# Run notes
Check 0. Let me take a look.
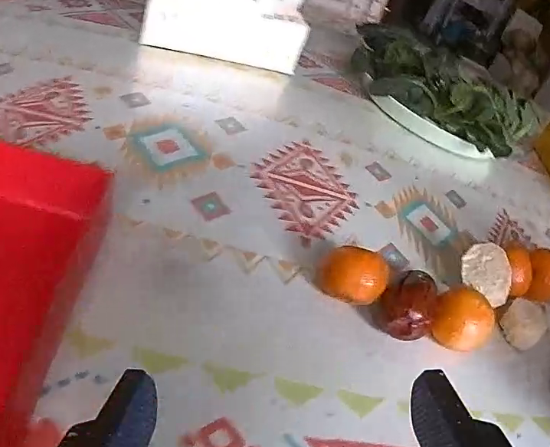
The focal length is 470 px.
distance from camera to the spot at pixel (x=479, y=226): 13.4in
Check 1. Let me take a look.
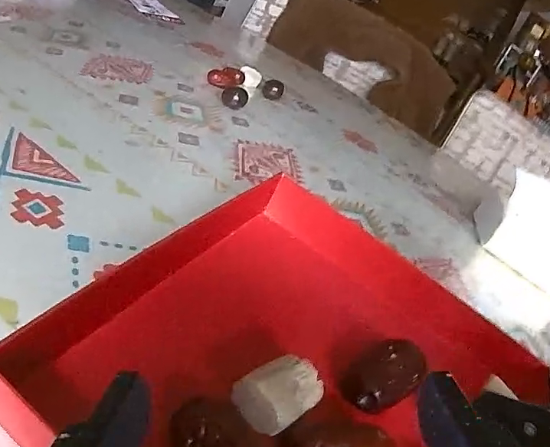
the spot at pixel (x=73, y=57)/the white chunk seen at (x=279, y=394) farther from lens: The spot at pixel (x=73, y=57)
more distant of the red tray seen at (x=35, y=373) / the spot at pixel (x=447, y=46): The spot at pixel (x=447, y=46)
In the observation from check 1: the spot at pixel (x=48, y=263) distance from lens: 8.3in
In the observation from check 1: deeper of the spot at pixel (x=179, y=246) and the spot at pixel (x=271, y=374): The spot at pixel (x=179, y=246)
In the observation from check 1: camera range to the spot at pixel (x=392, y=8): 138.6in
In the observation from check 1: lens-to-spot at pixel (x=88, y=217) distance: 9.9in
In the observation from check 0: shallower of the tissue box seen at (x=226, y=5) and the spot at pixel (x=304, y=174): The spot at pixel (x=304, y=174)
